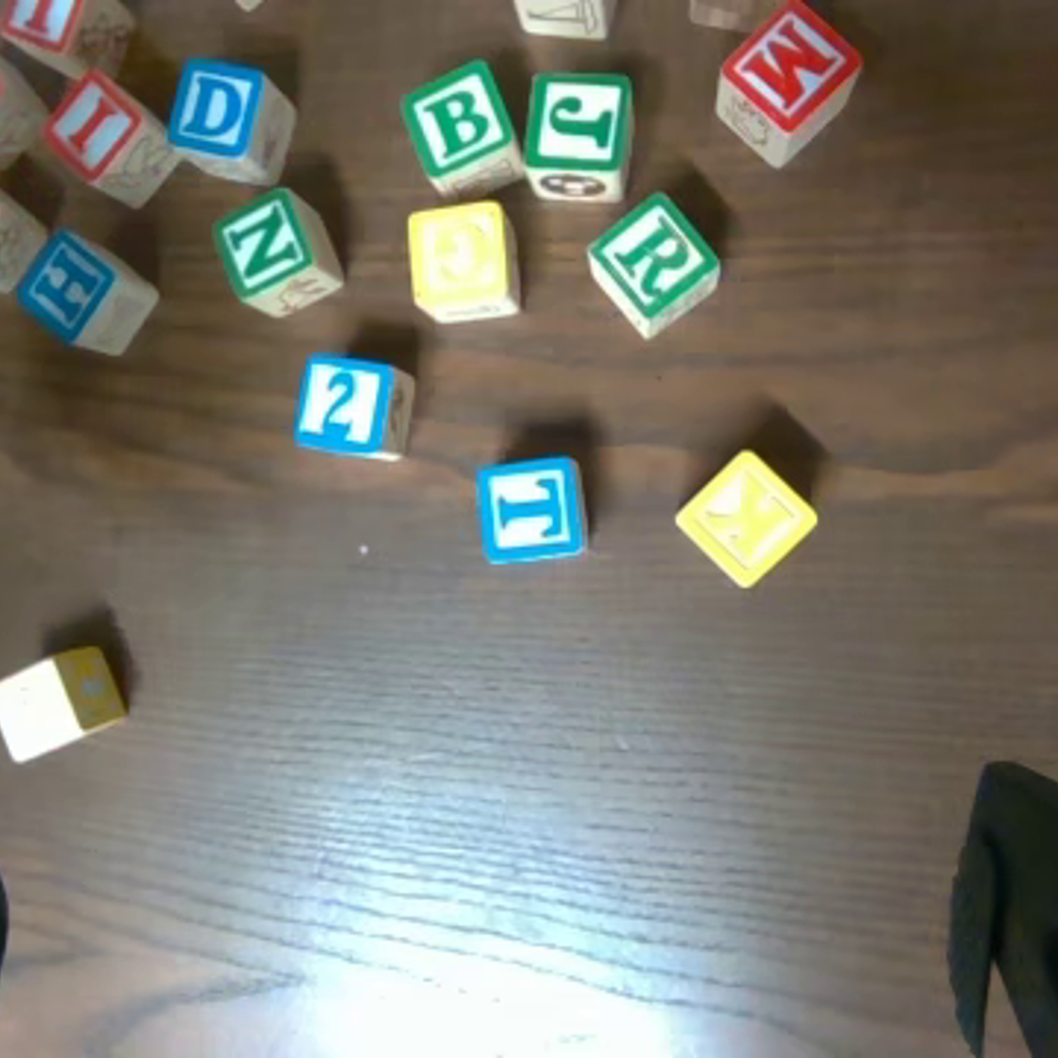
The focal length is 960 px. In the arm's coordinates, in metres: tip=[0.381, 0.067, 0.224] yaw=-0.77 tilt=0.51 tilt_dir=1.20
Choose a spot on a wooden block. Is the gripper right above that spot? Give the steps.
Wooden block: pixel (271, 236)
Spot straight below the gripper: (601, 654)
Gap right in the image ≈ -0.105 m
Gap up in the image ≈ 0.138 m
Image right, in the arm's axes = (cos(yaw), sin(yaw)) = (cos(-0.77), sin(-0.77)) = (0.718, -0.696)
Image up, in the arm's axes = (-sin(yaw), cos(yaw)) = (0.696, 0.718)
Move = gap right × image right + gap up × image up = -0.105 × (0.718, -0.696) + 0.138 × (0.696, 0.718) = (0.021, 0.172) m
New position = tip + move = (0.381, 0.067) + (0.021, 0.172) = (0.402, 0.239) m
Distance to move = √(0.021² + 0.172²) = 0.173 m
Lined up (within 0.02 m)? 0.173 ≥ 0.02, so no
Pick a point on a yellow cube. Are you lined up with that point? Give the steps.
Yellow cube: pixel (747, 518)
Spot straight below the gripper: (601, 654)
Gap right in the image ≈ 0.046 m
Gap up in the image ≈ 0.045 m
Image right, in the arm's axes = (cos(yaw), sin(yaw)) = (cos(-0.77), sin(-0.77)) = (0.718, -0.696)
Image up, in the arm's axes = (-sin(yaw), cos(yaw)) = (0.696, 0.718)
Move = gap right × image right + gap up × image up = 0.046 × (0.718, -0.696) + 0.045 × (0.696, 0.718) = (0.064, 0.000) m
New position = tip + move = (0.381, 0.067) + (0.064, 0.000) = (0.445, 0.067) m
Distance to move = √(0.064² + 0.000²) = 0.064 m
Lined up (within 0.02 m)? 0.064 ≥ 0.02, so no
